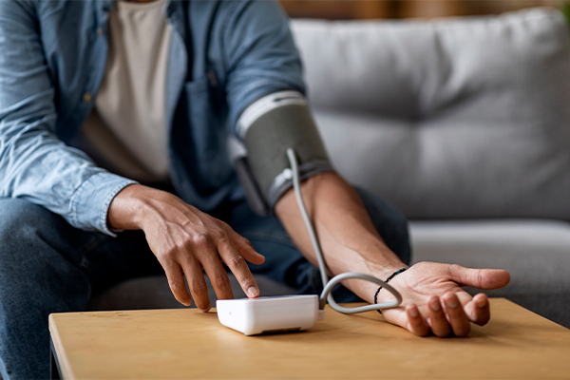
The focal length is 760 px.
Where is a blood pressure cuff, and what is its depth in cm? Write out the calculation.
Location: (273, 146)
Opposite edges: (259, 213), (293, 91)
Span in pixels = sqrt((293 - 259)^2 + (213 - 91)^2) = 127 px
True span ≈ 15.5 cm
Depth = focal length * true span / span in pixels = 760 * 15.5 / 127 = 92.8 cm
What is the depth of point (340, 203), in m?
0.858
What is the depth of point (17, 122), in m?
0.859
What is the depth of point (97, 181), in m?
0.787
